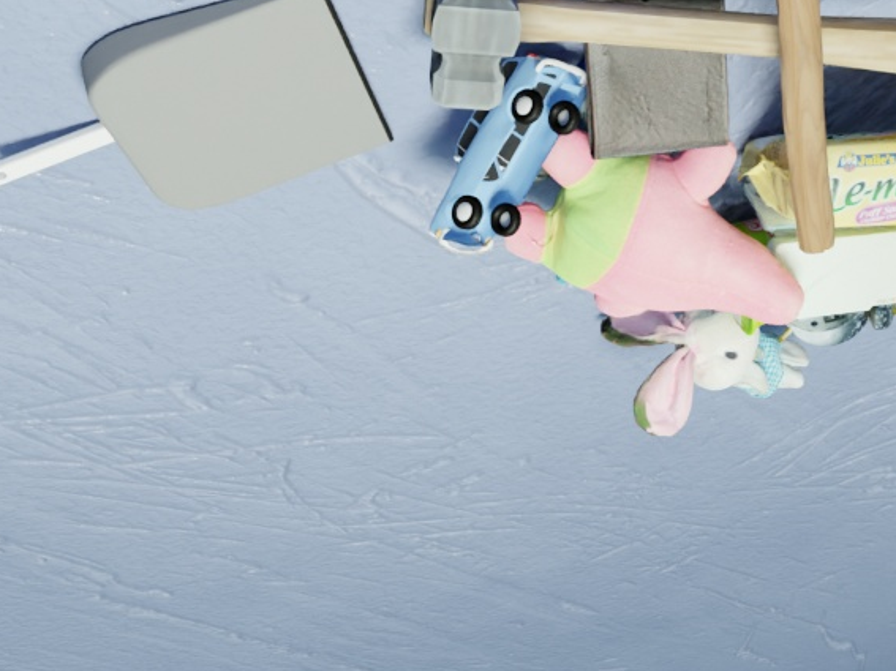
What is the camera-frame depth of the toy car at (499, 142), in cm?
99.7
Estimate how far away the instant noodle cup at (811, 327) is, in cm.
121.4
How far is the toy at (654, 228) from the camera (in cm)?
108.0
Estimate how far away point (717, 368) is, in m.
1.237
